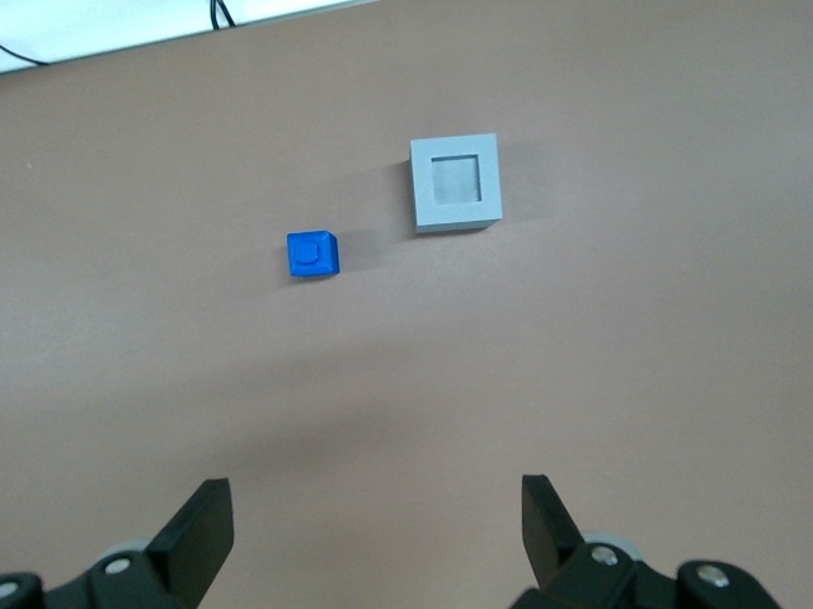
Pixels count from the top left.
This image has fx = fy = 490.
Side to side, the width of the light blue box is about 9 centimeters.
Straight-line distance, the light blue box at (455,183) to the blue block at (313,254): 17 centimeters.
